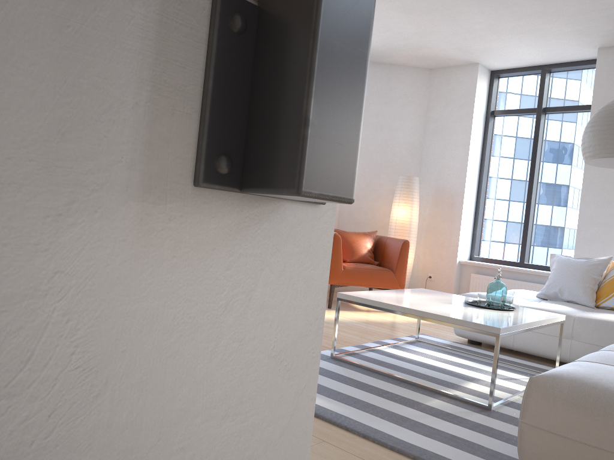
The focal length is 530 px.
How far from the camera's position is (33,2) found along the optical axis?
244 millimetres

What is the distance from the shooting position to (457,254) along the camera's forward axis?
21.2 ft

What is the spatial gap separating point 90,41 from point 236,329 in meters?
0.19

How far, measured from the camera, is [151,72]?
0.29 m

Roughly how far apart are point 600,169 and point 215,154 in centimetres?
602

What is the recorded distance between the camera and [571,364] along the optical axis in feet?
7.19

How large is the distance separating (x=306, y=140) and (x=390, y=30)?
19.1 ft

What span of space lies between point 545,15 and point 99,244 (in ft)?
18.2

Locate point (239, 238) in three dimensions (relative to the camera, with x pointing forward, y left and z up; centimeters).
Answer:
(35, 4, -1)

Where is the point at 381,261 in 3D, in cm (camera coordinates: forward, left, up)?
(601, -84, -36)

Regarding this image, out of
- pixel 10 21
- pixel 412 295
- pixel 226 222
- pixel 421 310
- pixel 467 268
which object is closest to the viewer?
pixel 10 21

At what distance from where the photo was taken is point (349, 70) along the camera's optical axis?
33 centimetres

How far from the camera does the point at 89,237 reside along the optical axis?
0.27 m

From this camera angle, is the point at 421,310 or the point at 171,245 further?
the point at 421,310

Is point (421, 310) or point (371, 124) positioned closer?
point (421, 310)

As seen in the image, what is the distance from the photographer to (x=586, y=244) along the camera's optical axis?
217 inches

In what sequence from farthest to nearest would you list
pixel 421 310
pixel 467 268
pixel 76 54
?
pixel 467 268
pixel 421 310
pixel 76 54

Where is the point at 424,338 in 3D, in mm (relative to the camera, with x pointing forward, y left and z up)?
(4436, -983, -908)

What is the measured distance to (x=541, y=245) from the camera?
627cm

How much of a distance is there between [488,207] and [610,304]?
8.70 feet

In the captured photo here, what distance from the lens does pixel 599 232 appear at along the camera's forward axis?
17.8 feet

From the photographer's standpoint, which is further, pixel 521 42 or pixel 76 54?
pixel 521 42

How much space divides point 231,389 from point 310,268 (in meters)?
0.10
